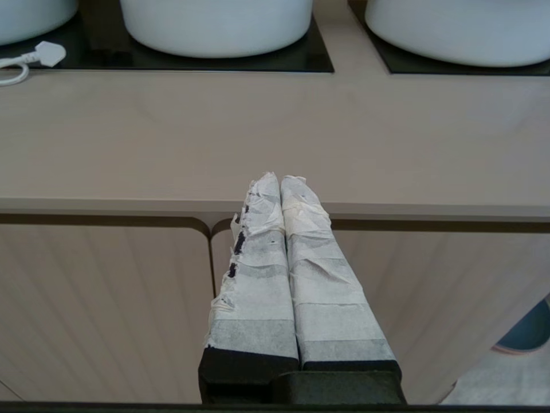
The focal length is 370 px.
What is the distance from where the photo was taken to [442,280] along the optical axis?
432mm

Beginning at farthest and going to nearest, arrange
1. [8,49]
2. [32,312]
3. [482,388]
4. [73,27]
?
[482,388] > [73,27] > [8,49] > [32,312]

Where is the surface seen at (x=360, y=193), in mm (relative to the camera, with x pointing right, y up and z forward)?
(80, 12, 361)

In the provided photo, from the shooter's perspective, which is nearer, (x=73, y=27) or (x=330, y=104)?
(x=330, y=104)

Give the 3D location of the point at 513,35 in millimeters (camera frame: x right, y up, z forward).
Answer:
(320, 231, 527)

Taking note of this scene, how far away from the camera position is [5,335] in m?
0.49

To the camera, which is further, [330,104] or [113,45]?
[113,45]

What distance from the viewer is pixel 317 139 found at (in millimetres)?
422

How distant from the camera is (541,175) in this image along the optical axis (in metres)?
0.40

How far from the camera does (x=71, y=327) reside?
1.581 feet

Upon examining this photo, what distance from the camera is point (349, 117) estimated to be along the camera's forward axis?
458 mm

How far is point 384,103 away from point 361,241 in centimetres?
20.6

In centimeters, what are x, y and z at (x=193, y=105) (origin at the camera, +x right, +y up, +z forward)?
(-10.1, 12.5, 45.7)

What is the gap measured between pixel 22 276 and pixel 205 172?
0.25m

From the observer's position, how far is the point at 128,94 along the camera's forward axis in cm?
46.7

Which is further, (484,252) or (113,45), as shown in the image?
(113,45)

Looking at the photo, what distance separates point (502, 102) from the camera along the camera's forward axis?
505 mm

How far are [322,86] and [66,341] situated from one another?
1.654 feet

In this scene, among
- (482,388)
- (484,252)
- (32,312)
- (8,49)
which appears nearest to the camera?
(484,252)

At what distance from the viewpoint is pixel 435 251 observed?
394mm

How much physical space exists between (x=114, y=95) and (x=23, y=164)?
15.3 centimetres

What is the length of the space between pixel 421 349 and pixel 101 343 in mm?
464

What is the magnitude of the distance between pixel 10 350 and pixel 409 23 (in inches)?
30.19
